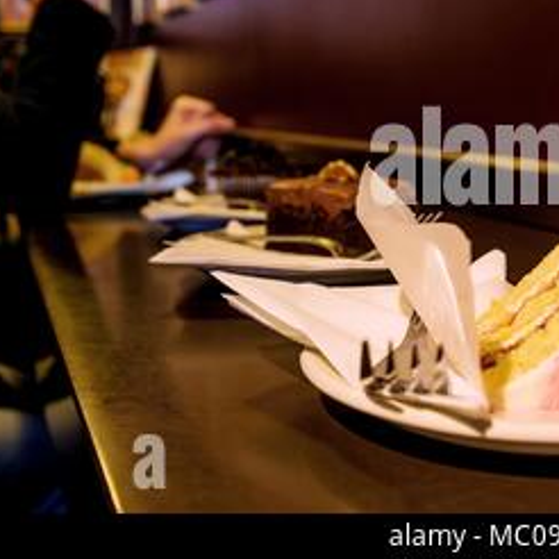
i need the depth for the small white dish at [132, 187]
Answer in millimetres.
1419 millimeters
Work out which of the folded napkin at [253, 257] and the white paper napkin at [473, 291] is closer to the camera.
The white paper napkin
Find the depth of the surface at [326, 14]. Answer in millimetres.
1661 millimeters
